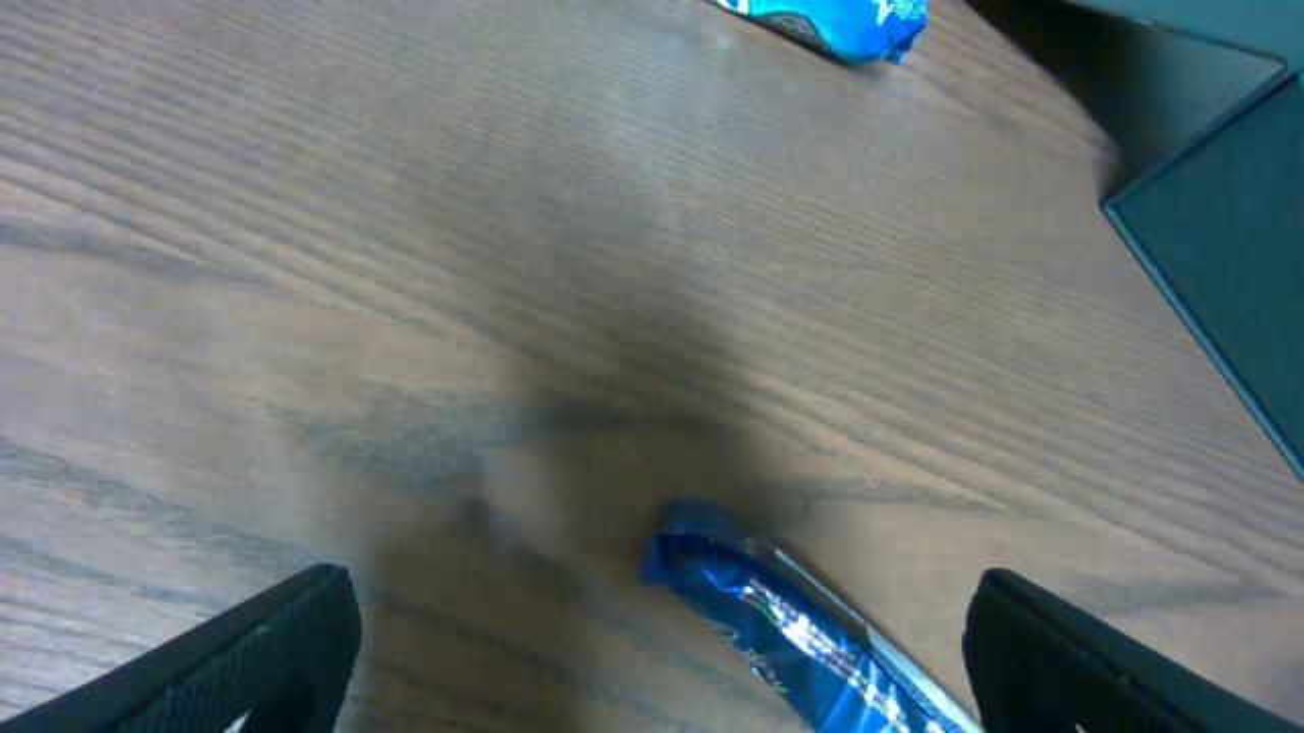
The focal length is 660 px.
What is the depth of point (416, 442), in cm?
19.0
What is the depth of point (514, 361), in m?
0.206
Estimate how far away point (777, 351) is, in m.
0.230
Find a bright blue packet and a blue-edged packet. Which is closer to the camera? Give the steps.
Bright blue packet: pixel (858, 29), depth: about 27.2 cm
Blue-edged packet: pixel (811, 650), depth: about 17.2 cm
Comparison: 17.2 < 27.2
Closer: blue-edged packet
